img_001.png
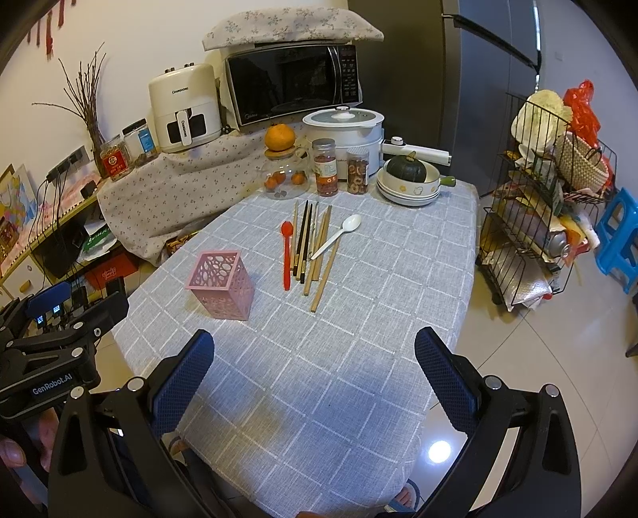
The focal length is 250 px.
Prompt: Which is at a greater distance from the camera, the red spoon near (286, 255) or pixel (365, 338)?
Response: the red spoon near (286, 255)

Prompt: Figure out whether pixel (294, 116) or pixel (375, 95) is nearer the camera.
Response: pixel (294, 116)

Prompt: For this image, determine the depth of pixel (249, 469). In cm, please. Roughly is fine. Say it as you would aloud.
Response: twenty-three centimetres

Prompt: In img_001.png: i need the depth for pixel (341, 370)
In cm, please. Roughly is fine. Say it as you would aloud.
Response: thirty-three centimetres

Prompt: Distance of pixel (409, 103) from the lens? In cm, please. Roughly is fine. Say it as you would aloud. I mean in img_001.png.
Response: seventy-four centimetres

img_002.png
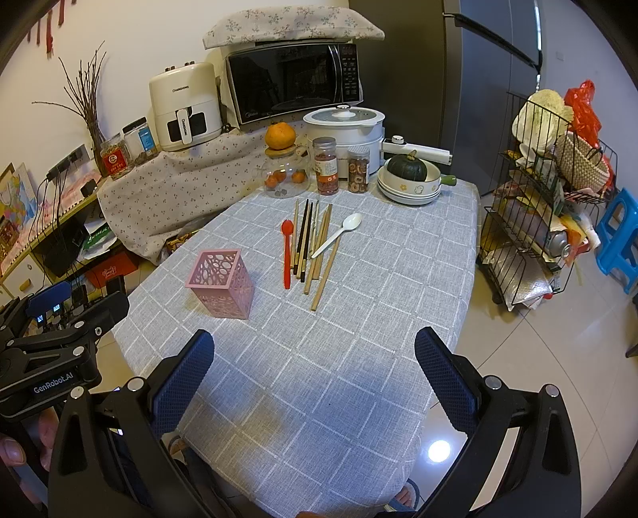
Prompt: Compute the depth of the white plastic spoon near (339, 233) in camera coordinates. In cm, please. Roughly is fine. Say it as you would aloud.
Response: fifty centimetres

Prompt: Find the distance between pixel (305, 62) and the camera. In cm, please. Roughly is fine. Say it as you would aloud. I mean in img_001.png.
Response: fifty-nine centimetres

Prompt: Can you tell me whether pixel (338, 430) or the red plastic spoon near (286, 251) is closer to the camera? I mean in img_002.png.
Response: pixel (338, 430)

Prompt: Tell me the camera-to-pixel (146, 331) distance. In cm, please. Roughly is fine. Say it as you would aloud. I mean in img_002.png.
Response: thirty-nine centimetres

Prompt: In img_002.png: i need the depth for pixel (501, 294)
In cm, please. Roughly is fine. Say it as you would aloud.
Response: fifty-eight centimetres

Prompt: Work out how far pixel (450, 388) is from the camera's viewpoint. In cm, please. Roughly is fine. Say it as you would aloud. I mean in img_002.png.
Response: seven centimetres

